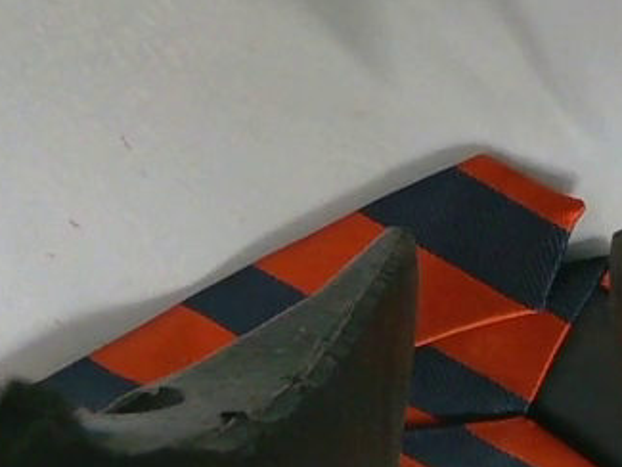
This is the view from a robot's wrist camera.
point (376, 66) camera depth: 17 cm.
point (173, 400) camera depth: 8 cm.
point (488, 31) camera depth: 16 cm.
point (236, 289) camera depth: 21 cm.
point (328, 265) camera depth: 20 cm.
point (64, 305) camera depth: 24 cm.
